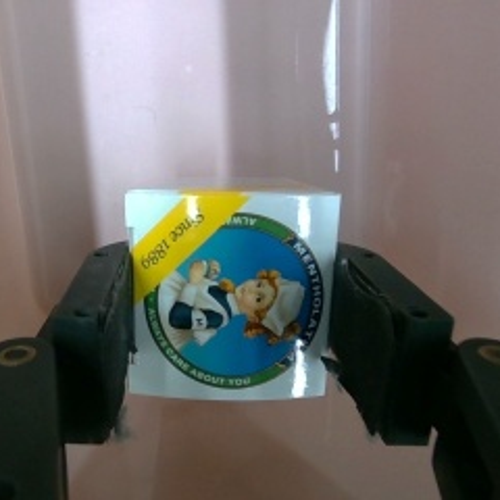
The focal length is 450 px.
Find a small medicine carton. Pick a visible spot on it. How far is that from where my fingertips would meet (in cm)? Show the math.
Where the fingertips would meet: pixel (224, 276), depth ≈ 11.2 cm
Small medicine carton: pixel (234, 244), depth ≈ 9.1 cm
Ahead = object depth − fingertip depth = 9.1 − 11.2 = -2.1 cm
Right of the fingertips ≈ 0.0 cm
Down from the fingertips ≈ -0.8 cm
Straight-line distance = √(ahead² + right² + down²) = √((-2.1)² + 0.0² + (-0.8)²) = 2.2 cm
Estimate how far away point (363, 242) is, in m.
0.194
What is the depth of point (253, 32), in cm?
17.2
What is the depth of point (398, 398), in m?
0.073
